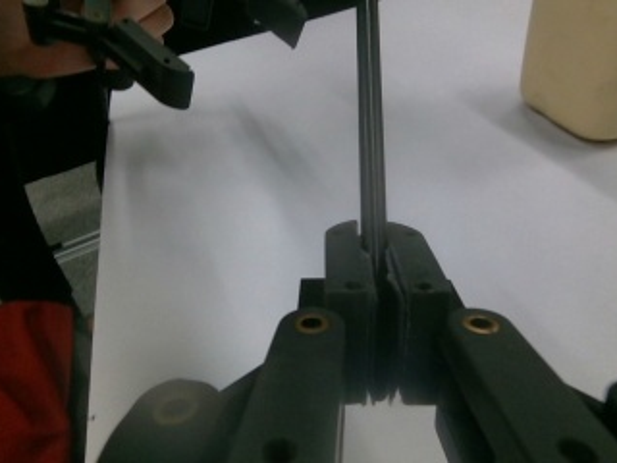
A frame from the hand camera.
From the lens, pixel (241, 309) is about 20.9cm away.
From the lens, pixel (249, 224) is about 25.3cm away.
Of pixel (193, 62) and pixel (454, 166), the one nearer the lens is pixel (454, 166).
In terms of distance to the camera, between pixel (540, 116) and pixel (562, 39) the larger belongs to pixel (540, 116).
